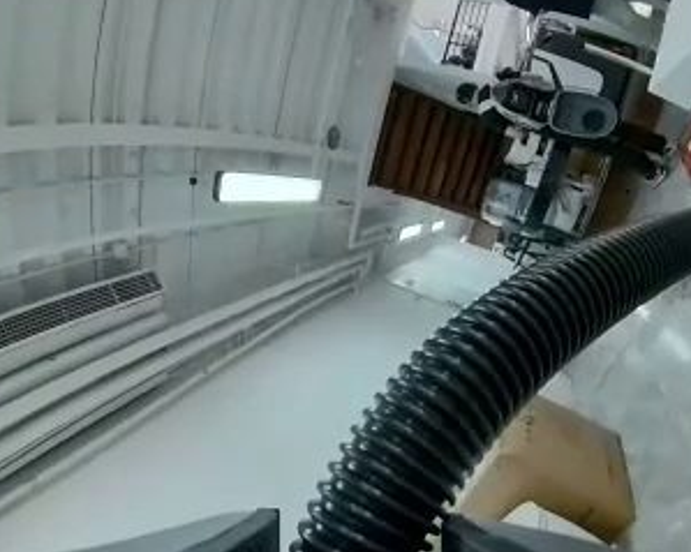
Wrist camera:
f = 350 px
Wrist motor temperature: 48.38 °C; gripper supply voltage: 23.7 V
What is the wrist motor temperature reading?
The wrist motor temperature is 48.38 °C.
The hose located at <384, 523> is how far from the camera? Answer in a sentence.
The camera depth at the hose located at <384, 523> is 0.08 m.
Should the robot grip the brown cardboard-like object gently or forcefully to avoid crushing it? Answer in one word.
Gently
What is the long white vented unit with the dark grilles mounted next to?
It is next to the long white pipes or rails running along the wall.
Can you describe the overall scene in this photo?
The view is tilted and shows an indoor space with pale walls, a ribbed ceiling and bright rectangular lights. A black corrugated tube curves across the foreground, with a tan cardboard-like object beside it. Assorted equipment and a brown slatted surface are visible toward the upper right.
